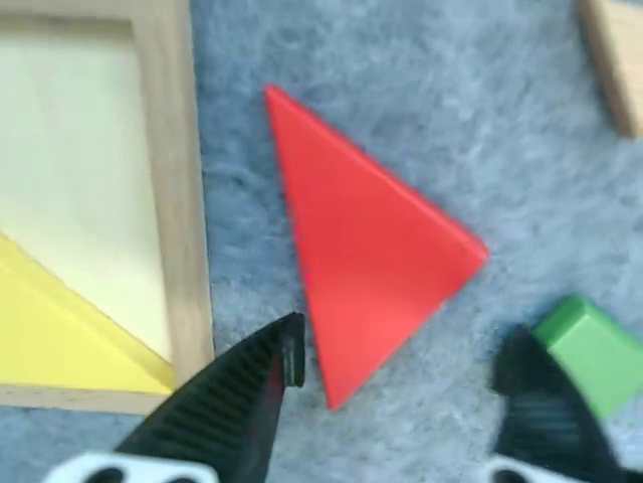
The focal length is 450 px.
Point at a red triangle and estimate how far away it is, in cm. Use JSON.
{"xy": [367, 266], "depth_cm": 11.7}
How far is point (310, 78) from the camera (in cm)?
10.6
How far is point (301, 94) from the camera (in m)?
0.107
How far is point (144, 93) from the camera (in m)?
0.100
